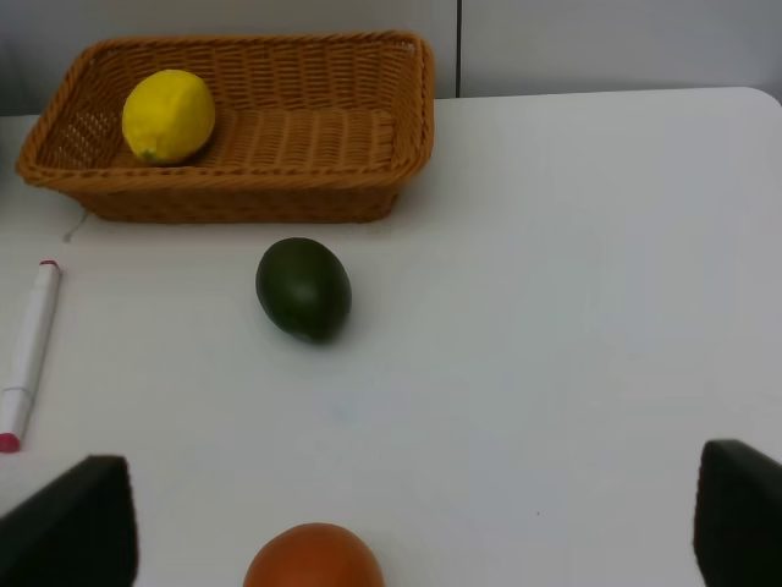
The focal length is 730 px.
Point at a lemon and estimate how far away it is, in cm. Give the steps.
Pixel: (169, 114)
Edges: (121, 117), (214, 117)
Span in pixels = 214 - 121 = 93 px
Physical span ~ 7.7 cm
Distance = focal length * physical span / span in pixels = 730 * 7.7 / 93 = 60.4 cm
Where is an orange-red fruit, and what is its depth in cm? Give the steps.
Pixel: (315, 558)
Edges: (255, 555), (374, 555)
Span in pixels = 374 - 255 = 119 px
Physical span ~ 5.6 cm
Distance = focal length * physical span / span in pixels = 730 * 5.6 / 119 = 34.4 cm
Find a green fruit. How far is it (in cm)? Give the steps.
Pixel: (303, 287)
Edges: (259, 261), (347, 314)
Span in pixels = sqrt((347 - 259)**2 + (314 - 261)**2) = 103 px
Physical span ~ 6.7 cm
Distance = focal length * physical span / span in pixels = 730 * 6.7 / 103 = 47.5 cm
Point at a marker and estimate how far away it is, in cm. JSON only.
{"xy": [28, 347], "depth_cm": 49.2}
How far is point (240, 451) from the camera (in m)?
0.443
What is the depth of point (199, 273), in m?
0.552
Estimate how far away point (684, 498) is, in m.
0.408
